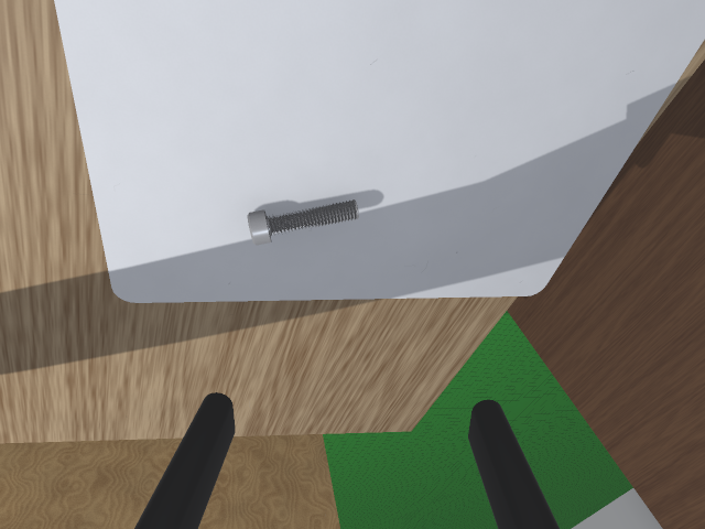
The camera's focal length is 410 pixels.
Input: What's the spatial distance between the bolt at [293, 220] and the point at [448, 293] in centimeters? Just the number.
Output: 14.8
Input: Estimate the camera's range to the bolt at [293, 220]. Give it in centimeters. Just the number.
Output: 22.9
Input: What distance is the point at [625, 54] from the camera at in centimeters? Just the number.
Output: 22.6
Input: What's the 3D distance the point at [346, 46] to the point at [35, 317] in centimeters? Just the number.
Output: 23.5
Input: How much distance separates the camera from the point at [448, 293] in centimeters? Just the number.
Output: 31.9
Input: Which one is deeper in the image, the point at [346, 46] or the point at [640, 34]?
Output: point at [640, 34]
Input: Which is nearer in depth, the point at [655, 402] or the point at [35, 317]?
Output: point at [35, 317]
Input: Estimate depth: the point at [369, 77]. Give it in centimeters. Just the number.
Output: 20.2
